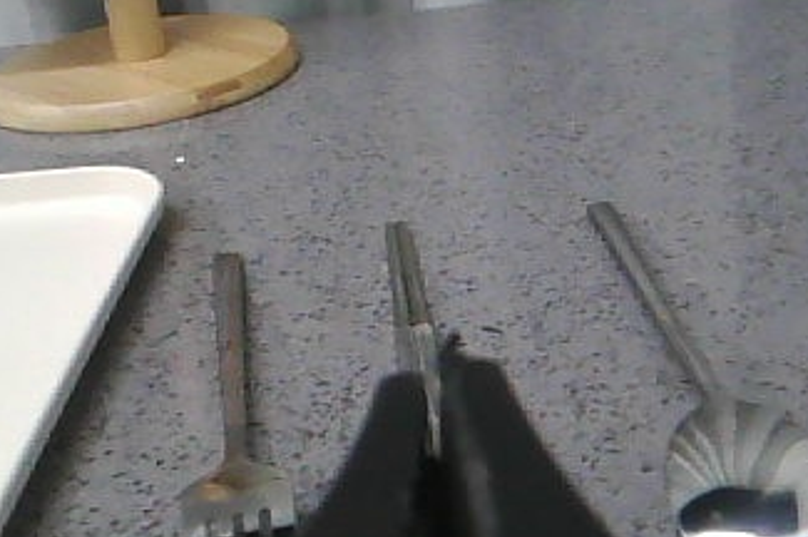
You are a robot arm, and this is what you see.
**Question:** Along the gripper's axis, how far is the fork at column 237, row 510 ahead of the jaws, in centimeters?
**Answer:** 11.2

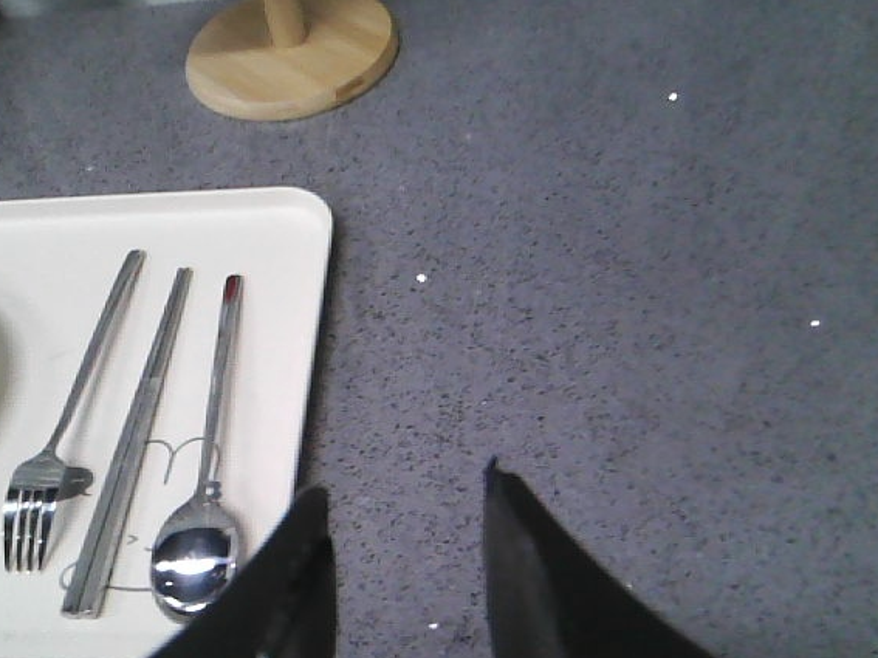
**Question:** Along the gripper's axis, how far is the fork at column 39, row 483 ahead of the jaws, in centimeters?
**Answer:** 19.1

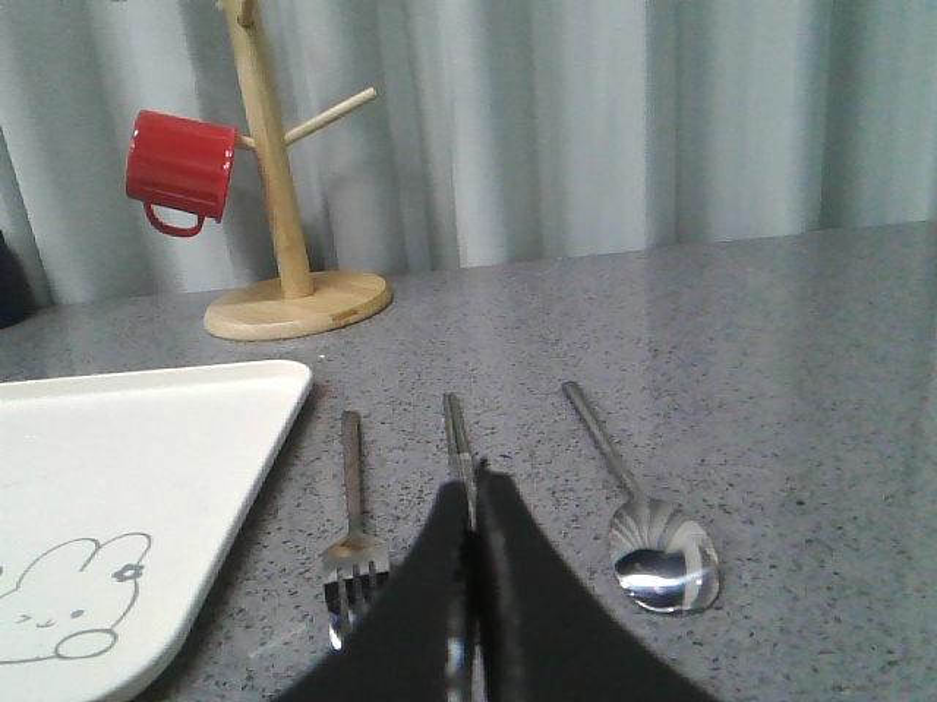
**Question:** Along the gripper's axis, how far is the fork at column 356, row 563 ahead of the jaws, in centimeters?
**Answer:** 11.1

